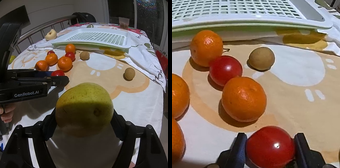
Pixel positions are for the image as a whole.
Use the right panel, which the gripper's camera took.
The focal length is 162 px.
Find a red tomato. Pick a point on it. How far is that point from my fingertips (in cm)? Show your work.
Where the fingertips would meet: pixel (269, 138), depth ≈ 13.1 cm
Red tomato: pixel (270, 148), depth ≈ 10.0 cm
Forward = object depth − fingertip depth = 10.0 − 13.1 = -3.1 cm
Right of the fingertips ≈ 0.1 cm
Down from the fingertips ≈ -0.1 cm
Straight-line distance = √(forward² + right² + down²) = √((-3.1)² + 0.1² + (-0.1)²) = 3.1 cm
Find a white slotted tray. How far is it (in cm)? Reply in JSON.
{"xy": [225, 5], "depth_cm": 25.0}
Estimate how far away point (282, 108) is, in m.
0.153
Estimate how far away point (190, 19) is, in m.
0.154
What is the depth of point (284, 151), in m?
0.101
